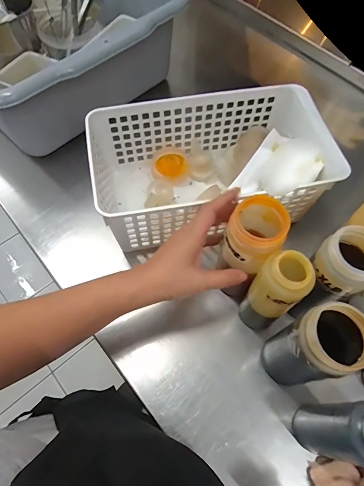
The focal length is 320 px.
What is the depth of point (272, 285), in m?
0.33
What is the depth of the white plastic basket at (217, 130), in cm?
45.2
